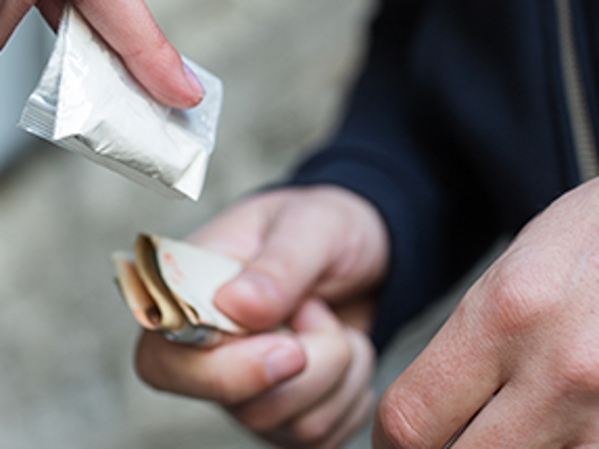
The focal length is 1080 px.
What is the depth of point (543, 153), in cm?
42.6
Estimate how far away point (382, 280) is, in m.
0.52
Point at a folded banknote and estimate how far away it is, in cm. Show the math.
Location: (176, 289)
Edge pixels: (115, 253), (243, 333)
Apparent span = √((243 - 115)² + (333 - 253)²) = 151 px
Real span ≈ 5.7 cm
Distance from the camera = focal length · real span / apparent span = 1080 · 5.7 / 151 = 40.8 cm
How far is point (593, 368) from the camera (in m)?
0.30
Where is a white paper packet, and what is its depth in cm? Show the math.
Location: (122, 115)
Edge pixels: (44, 69), (207, 168)
Apparent span = √((207 - 44)² + (168 - 69)²) = 191 px
Real span ≈ 6.0 cm
Distance from the camera = focal length · real span / apparent span = 1080 · 6.0 / 191 = 33.9 cm
